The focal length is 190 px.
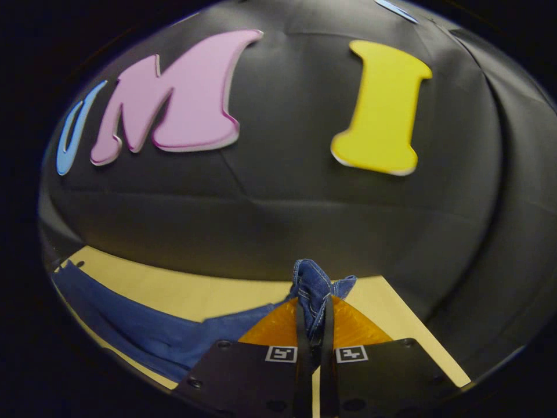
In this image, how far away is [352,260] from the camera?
41.0 centimetres

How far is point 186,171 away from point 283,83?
0.736ft

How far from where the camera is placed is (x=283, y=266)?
1.347ft

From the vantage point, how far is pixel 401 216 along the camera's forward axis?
13.51 inches

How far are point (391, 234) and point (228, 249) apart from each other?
1.206 feet

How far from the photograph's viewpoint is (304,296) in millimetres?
128

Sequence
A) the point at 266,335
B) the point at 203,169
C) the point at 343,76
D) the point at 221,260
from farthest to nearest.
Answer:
1. the point at 221,260
2. the point at 203,169
3. the point at 343,76
4. the point at 266,335

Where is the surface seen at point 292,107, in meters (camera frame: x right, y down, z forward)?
(0.013, -0.171, 0.239)

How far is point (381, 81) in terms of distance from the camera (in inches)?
8.29

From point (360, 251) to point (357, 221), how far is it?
0.10 meters

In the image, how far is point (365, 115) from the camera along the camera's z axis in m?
0.25

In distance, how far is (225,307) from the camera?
32.5cm

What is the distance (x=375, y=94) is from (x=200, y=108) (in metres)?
0.29

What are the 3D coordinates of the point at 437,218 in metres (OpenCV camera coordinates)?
(0.386, 0.025, 0.331)

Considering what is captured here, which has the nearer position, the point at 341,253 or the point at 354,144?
the point at 354,144

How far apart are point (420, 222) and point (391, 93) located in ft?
1.09

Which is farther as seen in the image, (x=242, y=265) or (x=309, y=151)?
(x=242, y=265)

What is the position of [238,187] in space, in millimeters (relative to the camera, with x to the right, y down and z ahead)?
(-69, -42, 312)

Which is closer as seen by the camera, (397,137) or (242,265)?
(397,137)

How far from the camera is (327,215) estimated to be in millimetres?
343

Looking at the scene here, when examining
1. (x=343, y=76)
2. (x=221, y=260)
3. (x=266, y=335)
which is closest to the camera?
(x=266, y=335)

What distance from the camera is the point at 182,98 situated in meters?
0.23

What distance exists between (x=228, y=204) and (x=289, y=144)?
156 mm
